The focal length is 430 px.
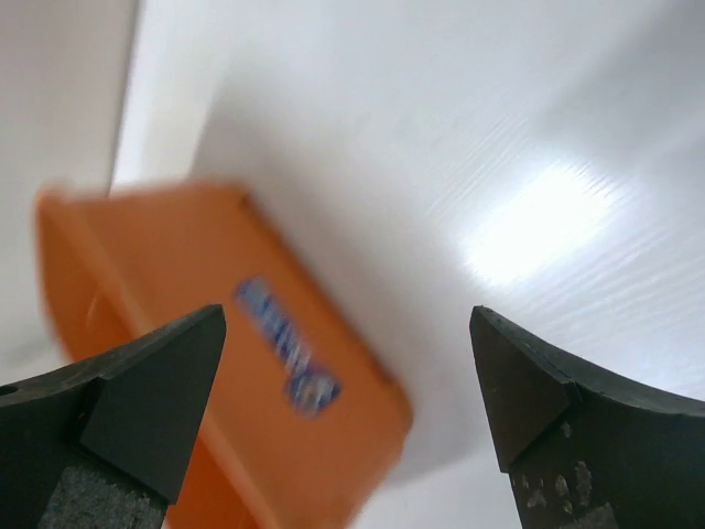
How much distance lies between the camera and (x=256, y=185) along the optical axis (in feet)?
1.412

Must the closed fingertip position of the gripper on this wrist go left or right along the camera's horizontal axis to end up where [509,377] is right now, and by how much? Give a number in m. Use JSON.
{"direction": "right", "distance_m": 0.044}

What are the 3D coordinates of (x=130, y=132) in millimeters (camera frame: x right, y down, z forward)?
(-306, -170, 565)

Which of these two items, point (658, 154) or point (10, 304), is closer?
point (658, 154)

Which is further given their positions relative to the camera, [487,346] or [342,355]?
[342,355]

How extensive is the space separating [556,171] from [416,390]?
22.0 cm

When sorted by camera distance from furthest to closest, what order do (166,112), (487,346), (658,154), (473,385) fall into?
1. (166,112)
2. (473,385)
3. (658,154)
4. (487,346)

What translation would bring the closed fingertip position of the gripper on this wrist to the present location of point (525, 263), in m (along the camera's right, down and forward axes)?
(0.111, -0.017, 0.127)

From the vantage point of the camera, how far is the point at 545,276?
0.890 ft

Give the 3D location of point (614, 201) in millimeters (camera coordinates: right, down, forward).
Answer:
(137, -33, 233)

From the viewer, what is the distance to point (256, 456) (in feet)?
0.900

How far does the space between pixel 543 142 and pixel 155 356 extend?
0.229 meters

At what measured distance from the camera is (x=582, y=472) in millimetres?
74

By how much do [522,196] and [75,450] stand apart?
9.92 inches

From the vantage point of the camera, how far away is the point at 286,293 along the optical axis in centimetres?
37.8

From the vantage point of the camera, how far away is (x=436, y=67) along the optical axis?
0.273 m

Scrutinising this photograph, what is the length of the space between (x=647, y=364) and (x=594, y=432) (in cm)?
22.2

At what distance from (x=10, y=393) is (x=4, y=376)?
3.331 ft

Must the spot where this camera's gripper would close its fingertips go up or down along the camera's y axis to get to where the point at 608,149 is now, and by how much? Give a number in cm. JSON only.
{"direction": "up", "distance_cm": 7.8}

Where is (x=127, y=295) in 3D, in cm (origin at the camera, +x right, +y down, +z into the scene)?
(-16.2, 2.4, 29.6)

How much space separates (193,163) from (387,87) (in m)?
0.284

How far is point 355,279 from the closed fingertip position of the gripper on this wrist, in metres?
0.233

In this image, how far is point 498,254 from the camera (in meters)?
0.287

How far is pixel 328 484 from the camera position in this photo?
0.295 m

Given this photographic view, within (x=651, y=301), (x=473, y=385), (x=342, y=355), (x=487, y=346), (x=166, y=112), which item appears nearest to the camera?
(x=487, y=346)

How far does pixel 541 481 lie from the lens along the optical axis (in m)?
0.091
